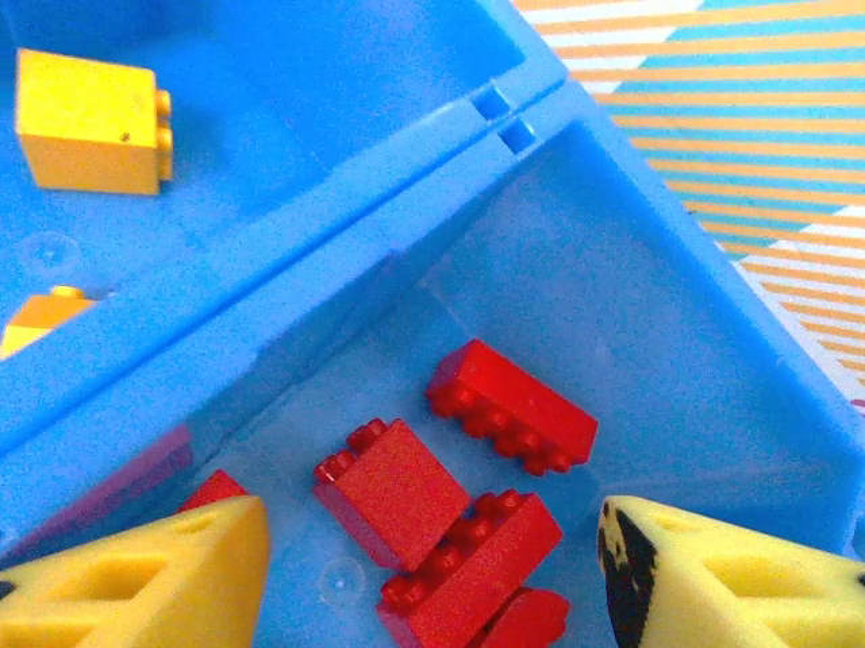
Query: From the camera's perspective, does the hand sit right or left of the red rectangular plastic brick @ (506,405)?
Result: Left.
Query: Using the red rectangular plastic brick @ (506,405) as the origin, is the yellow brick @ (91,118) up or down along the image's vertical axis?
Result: Up.
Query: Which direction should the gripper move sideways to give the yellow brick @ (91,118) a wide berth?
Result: Right.
